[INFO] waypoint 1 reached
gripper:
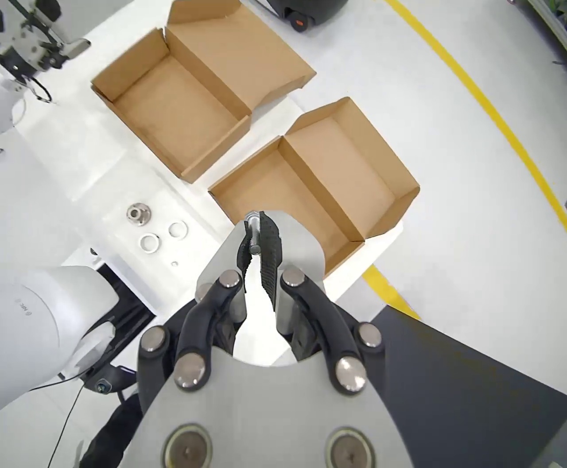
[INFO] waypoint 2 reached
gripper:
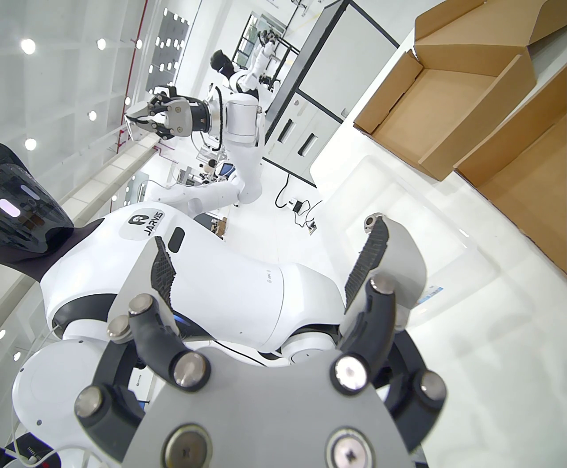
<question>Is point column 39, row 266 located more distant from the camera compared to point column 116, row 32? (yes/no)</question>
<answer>No</answer>
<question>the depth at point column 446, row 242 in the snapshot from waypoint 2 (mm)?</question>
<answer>331</answer>
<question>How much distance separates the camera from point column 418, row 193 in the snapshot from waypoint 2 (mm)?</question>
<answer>405</answer>
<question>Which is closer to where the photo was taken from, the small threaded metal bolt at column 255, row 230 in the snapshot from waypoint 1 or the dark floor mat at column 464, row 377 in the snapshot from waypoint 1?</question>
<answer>small threaded metal bolt</answer>
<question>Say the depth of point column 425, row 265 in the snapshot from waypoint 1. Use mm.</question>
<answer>1305</answer>
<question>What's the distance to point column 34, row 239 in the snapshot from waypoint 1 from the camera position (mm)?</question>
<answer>1078</answer>
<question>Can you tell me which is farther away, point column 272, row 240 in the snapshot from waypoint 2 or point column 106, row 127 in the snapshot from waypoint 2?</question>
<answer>point column 106, row 127 in the snapshot from waypoint 2</answer>
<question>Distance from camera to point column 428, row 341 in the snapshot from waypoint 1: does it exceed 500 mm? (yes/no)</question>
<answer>Yes</answer>
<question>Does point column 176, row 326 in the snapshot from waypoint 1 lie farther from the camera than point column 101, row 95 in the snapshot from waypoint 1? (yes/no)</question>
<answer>No</answer>
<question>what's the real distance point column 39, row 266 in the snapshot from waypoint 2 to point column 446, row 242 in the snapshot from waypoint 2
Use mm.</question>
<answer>718</answer>
